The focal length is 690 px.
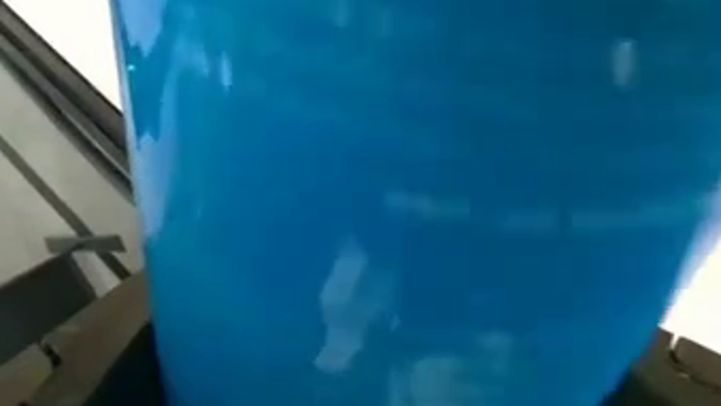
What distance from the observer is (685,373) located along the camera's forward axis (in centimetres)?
7.2

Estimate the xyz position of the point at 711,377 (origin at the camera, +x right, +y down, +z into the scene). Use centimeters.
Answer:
(3.3, 1.6, 7.1)

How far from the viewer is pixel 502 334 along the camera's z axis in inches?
2.53

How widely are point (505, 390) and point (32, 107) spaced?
0.799ft

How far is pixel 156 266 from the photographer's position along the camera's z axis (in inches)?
2.78

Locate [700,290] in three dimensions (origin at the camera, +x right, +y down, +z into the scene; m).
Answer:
(0.064, 0.016, 0.140)

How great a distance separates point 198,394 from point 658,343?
0.048m

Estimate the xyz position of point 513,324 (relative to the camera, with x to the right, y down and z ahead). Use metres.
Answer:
(0.013, 0.011, 0.064)

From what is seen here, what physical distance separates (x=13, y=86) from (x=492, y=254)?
0.841 ft

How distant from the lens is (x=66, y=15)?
21.9cm

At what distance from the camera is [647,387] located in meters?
0.070

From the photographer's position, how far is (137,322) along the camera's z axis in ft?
0.255

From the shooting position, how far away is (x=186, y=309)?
0.069 m

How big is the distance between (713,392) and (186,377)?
0.051 m

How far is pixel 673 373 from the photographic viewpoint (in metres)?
0.071

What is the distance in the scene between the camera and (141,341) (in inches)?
2.96
